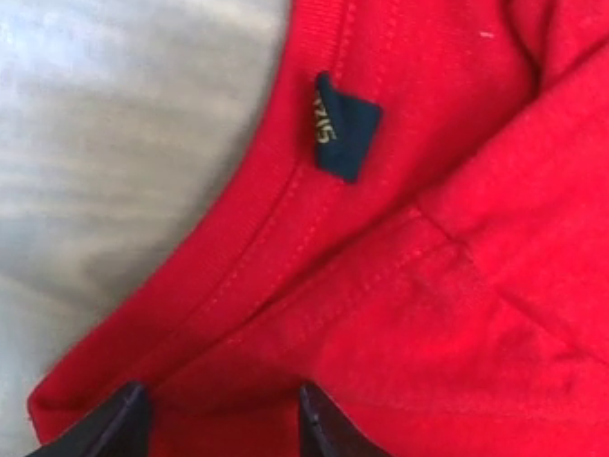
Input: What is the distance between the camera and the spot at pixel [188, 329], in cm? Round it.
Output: 14
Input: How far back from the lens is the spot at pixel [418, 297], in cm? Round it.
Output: 15
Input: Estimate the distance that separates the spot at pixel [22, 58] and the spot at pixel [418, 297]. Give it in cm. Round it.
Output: 9
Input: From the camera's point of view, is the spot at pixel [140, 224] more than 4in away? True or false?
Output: True
